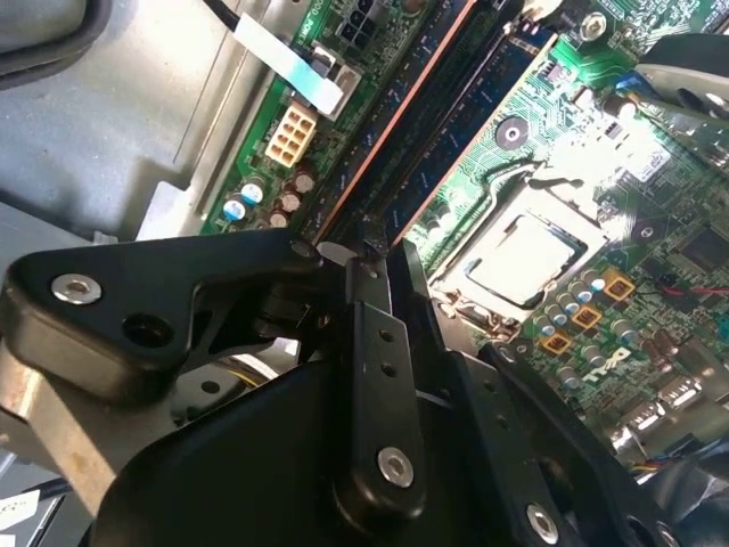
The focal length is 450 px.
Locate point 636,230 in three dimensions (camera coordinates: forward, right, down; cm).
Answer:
(18.4, 11.2, -1.7)

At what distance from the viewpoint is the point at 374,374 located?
7.9cm

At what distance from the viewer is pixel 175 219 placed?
18.3 centimetres

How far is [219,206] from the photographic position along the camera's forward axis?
0.17m

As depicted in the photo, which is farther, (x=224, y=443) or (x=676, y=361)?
(x=676, y=361)

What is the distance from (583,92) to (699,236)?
86 millimetres

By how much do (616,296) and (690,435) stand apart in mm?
77

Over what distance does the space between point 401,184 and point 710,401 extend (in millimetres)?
183

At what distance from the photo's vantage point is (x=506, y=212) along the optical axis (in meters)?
0.17

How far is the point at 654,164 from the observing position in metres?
0.17

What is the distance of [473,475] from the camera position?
7.3cm

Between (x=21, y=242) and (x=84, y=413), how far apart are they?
14.4 centimetres

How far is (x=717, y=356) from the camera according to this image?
21.4cm

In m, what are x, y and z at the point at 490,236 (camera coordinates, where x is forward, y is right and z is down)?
(0.180, 0.051, -0.014)

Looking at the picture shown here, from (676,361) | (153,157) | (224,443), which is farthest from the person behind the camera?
(676,361)

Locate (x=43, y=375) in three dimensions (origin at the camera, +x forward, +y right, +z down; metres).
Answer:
(0.065, -0.047, 0.015)

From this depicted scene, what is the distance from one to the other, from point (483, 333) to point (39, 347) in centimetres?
17.8

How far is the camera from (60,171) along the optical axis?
0.598 ft

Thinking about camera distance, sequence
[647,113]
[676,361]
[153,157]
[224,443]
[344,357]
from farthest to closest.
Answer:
[676,361] > [153,157] > [647,113] > [344,357] > [224,443]

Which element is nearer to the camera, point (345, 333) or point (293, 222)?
point (345, 333)

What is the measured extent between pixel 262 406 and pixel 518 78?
0.358 feet

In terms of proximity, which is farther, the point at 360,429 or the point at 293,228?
the point at 293,228

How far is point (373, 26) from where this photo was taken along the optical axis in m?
0.14
